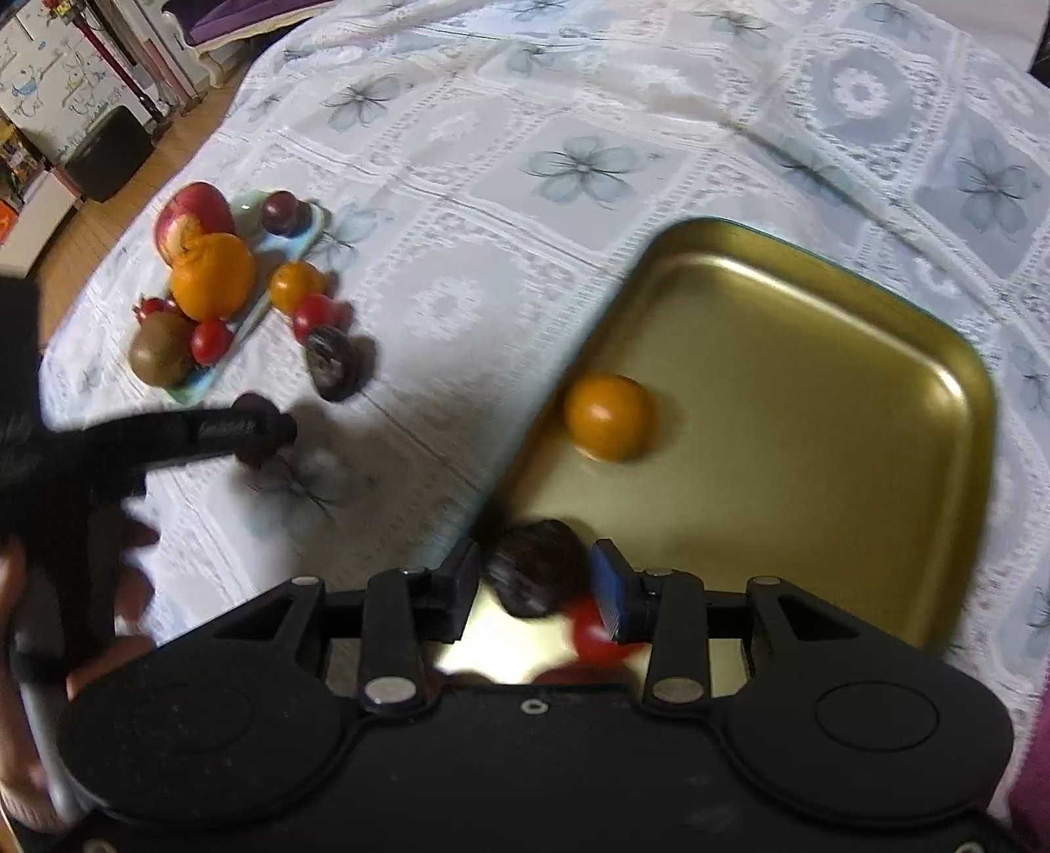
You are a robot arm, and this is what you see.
| the gold tray at pixel (821, 451) / the red tomato at pixel (209, 342) distance | 383 millimeters |
| distance camera to the dark brown fruit at pixel (158, 356) | 276 millimeters |
| the dark wrinkled fruit at pixel (537, 563) measured width | 41 millimeters |
| closer to camera (the red tomato at pixel (209, 342) vs the dark wrinkled fruit at pixel (537, 563)) | the dark wrinkled fruit |
